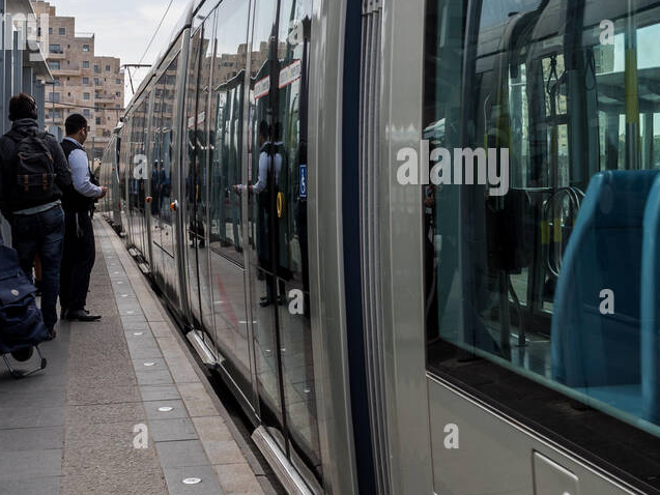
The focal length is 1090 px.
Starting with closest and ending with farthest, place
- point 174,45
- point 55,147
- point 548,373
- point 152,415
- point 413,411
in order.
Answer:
point 548,373 → point 413,411 → point 152,415 → point 55,147 → point 174,45

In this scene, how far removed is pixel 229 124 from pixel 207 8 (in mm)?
1752

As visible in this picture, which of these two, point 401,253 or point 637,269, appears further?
point 401,253

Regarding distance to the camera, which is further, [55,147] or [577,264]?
[55,147]

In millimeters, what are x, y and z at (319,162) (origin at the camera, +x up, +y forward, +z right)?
(311, 3977, -35)

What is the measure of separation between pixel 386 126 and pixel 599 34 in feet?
3.95

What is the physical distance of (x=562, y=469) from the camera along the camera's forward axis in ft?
7.42

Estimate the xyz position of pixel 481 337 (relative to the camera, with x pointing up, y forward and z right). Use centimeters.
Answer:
(-23, 274, 38)

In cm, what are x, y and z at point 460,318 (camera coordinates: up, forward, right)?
(-19, 284, 34)

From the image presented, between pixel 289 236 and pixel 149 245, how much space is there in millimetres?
12888

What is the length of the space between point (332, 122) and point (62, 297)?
8.53 meters

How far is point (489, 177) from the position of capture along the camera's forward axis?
264cm

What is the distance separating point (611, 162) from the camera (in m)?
2.14

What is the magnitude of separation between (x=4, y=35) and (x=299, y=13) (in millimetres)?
7225

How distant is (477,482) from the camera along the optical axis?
2738mm

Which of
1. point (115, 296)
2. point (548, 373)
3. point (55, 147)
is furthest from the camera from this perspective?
point (115, 296)

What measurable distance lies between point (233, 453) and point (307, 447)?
147cm

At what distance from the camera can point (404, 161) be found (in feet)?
10.3

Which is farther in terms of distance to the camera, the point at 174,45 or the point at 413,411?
the point at 174,45

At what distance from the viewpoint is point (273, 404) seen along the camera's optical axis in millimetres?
5982

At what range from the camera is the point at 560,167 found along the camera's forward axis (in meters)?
2.34

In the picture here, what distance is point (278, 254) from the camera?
5.23 metres

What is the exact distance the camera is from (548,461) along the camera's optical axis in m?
2.33
